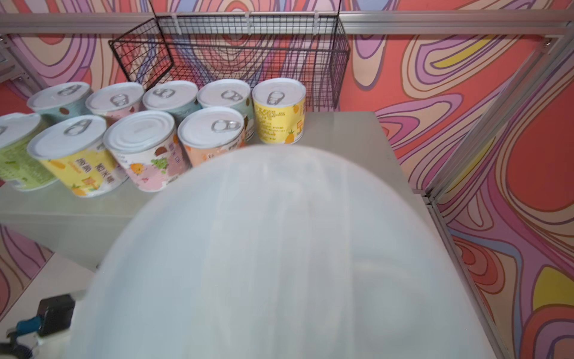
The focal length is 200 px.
> If you stretched a string from the spot at column 299, row 124 straight to the spot at column 437, row 124, how long would it be?
~0.476 meters
> Is the spot at column 313, row 138 less than 0.65 meters away from where the picture was taken? (Y/N)
Y
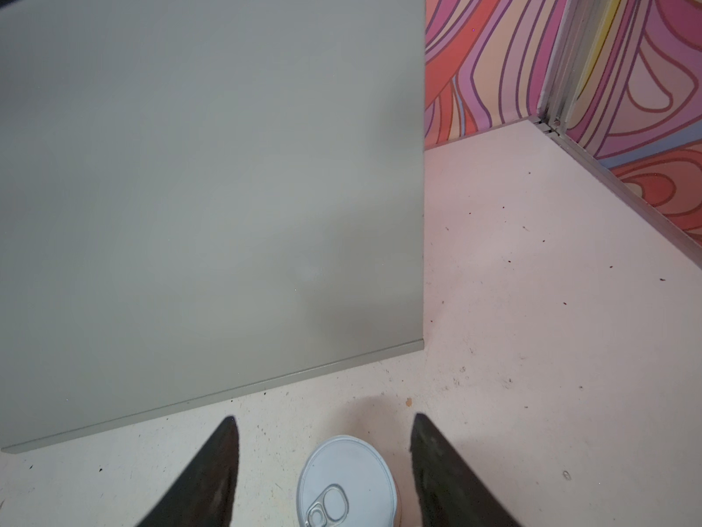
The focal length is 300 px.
> If you stretched a string from the spot at column 151, row 373 straight to the spot at column 650, row 392, how long would it be?
~0.436 meters
> Is the spot at column 650, row 392 less than 0.6 meters away from where the picture was taken? (Y/N)
Y
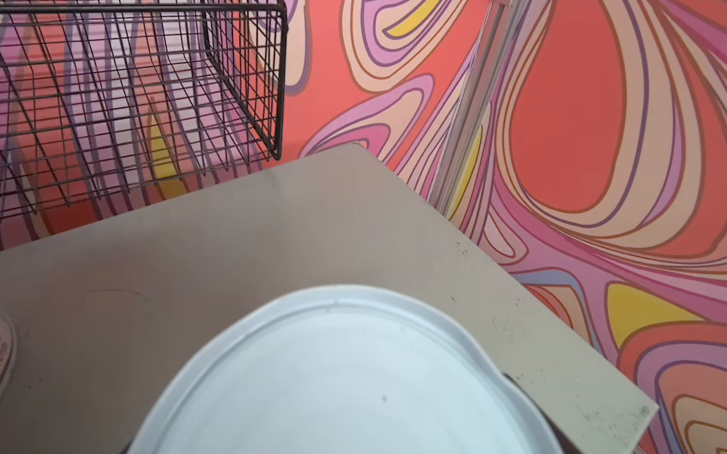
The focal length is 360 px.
> If you stretched a string from the spot at column 562, row 95 straight to the spot at column 530, row 9, how long would it be?
~0.120 meters
> Is the spot at column 138, row 269 less than 0.071 meters away from where the picture was taken? (Y/N)
N
